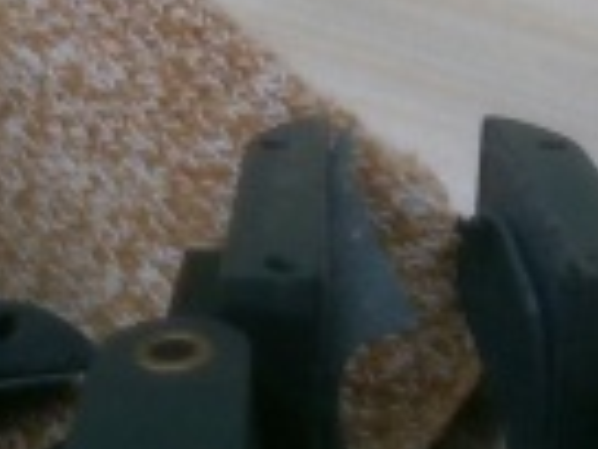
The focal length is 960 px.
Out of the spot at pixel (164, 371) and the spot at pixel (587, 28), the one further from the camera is the spot at pixel (587, 28).
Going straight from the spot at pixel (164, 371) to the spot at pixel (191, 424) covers 0.7 centimetres.
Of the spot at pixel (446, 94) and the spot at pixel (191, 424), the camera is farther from the spot at pixel (446, 94).
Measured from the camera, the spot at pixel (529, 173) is 8.5 centimetres away.
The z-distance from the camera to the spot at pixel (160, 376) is 6.4 centimetres.
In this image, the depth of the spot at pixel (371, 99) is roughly 19.7 centimetres.
